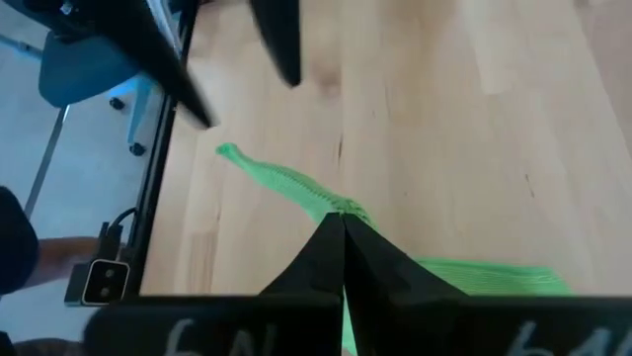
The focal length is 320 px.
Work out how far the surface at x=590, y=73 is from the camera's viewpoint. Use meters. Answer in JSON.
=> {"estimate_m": 0.286}
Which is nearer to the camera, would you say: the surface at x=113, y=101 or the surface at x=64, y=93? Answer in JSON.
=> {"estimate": "surface at x=64, y=93"}
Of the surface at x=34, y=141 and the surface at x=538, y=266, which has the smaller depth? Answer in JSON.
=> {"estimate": "surface at x=538, y=266"}
